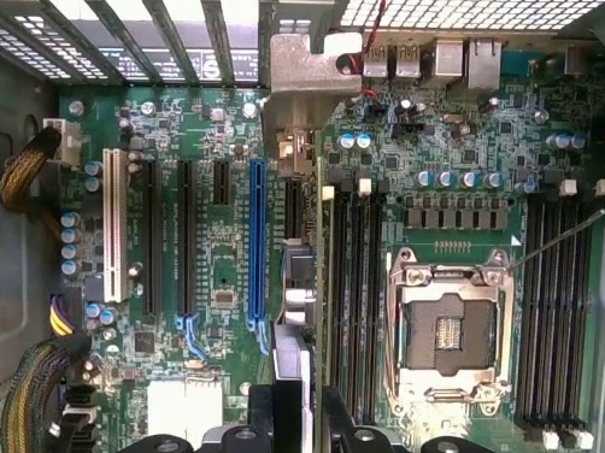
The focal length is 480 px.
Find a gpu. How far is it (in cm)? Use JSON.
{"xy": [291, 311], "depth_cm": 16.9}
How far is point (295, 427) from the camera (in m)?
0.150
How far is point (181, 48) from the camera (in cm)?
21.6
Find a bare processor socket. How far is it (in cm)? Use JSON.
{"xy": [451, 328], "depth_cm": 28.3}
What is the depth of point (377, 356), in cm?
28.4
